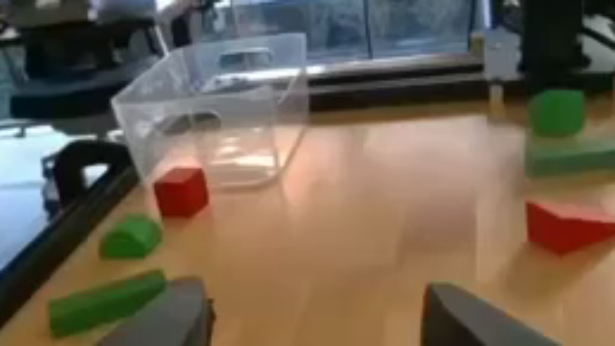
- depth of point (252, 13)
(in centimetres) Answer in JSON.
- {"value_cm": 275.4}
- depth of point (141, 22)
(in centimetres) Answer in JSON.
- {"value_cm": 204.3}
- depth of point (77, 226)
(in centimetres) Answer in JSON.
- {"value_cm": 58.6}
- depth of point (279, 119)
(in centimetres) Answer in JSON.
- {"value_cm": 64.7}
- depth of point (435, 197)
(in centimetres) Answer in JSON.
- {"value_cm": 56.9}
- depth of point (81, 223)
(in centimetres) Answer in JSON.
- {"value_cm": 59.3}
